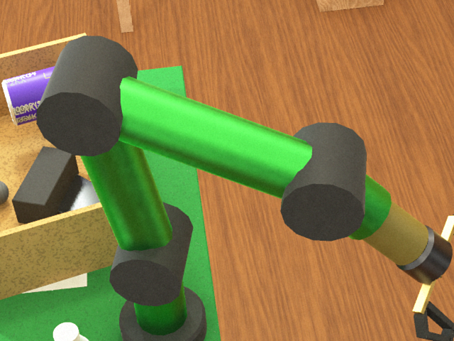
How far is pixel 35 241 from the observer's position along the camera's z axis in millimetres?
1278

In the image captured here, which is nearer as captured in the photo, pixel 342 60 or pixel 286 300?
pixel 286 300

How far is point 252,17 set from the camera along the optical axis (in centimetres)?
335.7

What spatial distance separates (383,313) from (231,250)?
0.446 metres

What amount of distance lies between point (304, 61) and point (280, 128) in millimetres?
344

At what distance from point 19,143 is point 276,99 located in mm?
1561

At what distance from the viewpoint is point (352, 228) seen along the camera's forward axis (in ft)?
3.279

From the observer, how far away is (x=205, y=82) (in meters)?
3.104

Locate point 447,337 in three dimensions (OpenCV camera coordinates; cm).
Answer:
(25.4, 19.3, 109.5)

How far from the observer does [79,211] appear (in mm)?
1276

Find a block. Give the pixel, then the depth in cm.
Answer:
(45,185), 141.2 cm

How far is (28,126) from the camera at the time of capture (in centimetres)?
158.9

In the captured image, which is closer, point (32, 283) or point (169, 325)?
point (169, 325)

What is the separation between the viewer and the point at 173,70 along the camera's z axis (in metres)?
1.682

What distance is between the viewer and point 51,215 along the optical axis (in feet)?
4.637

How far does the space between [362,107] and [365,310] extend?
794mm

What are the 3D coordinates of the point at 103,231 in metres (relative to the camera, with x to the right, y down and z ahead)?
(-0.170, 0.084, 1.312)

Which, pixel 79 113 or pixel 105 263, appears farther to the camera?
pixel 105 263
